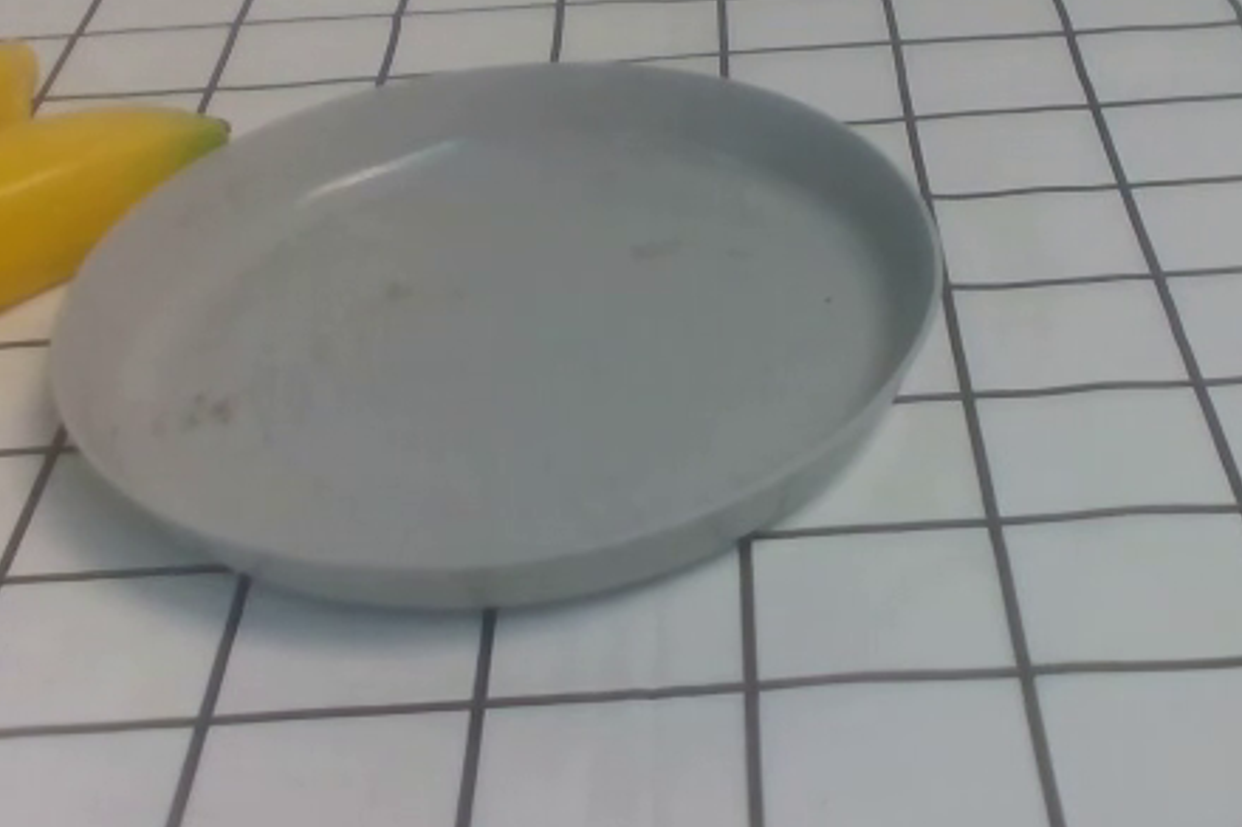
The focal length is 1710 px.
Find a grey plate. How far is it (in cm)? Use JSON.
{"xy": [495, 317], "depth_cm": 39.4}
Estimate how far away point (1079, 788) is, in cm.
28.2
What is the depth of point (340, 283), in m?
0.41
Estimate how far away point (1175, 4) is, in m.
0.50
